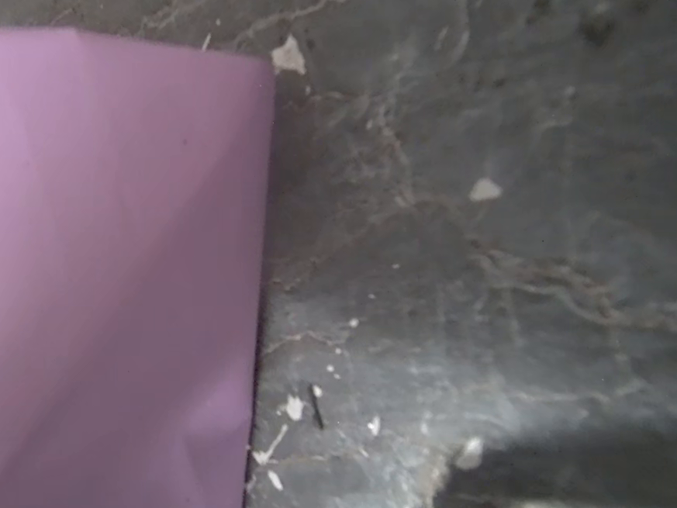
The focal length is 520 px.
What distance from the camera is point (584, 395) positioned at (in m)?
0.099

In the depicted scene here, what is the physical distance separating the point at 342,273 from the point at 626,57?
0.174 feet

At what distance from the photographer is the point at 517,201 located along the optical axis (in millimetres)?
99

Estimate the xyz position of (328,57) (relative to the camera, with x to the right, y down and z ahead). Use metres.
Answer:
(-0.003, -0.036, 0.109)

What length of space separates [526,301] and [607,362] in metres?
0.013

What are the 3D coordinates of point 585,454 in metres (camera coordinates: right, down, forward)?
(0.037, 0.031, 0.100)

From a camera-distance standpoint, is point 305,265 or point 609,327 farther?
point 305,265

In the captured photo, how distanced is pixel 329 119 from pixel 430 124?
1.9cm

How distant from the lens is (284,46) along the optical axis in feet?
0.370

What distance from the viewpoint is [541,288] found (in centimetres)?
10.0

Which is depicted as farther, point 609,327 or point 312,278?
point 312,278

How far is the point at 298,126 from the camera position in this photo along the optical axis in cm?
11.4

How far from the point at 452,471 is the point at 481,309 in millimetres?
30

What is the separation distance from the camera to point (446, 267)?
4.15 inches

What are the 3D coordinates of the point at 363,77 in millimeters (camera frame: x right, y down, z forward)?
(3, -31, 107)

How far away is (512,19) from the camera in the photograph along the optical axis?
3.77 inches

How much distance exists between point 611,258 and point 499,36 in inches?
1.42

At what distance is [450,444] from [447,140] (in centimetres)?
5.3

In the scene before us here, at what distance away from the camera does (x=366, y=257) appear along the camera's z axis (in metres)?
0.112

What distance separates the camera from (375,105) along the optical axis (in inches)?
4.20
